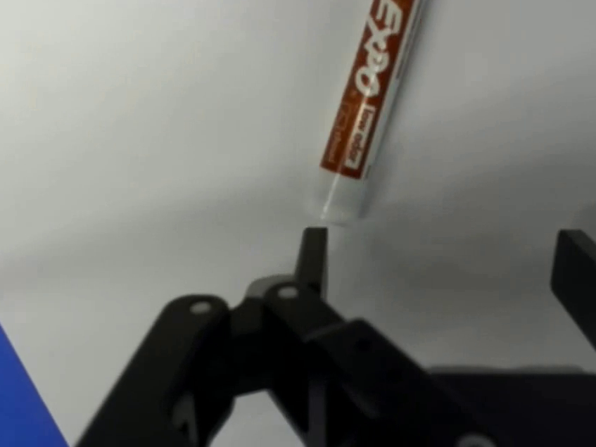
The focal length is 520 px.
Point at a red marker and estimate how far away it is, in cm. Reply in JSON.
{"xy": [376, 73], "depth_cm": 16.8}
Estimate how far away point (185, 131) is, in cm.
17.9
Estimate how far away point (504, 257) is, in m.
0.207
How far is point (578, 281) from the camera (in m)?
0.147
